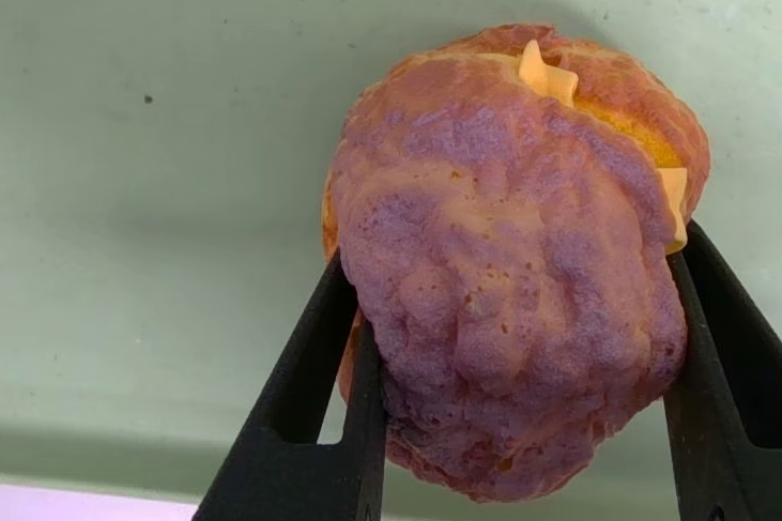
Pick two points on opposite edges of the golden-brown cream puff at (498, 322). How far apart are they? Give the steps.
Actual size: about 8.2 cm
Opposite edges: (475, 501), (537, 25)
Size in the image = sqrt((537 - 475)^2 + (501 - 25)^2) = 480 px
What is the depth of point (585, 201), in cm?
9.7
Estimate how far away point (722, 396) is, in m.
0.089
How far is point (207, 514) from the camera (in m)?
0.078
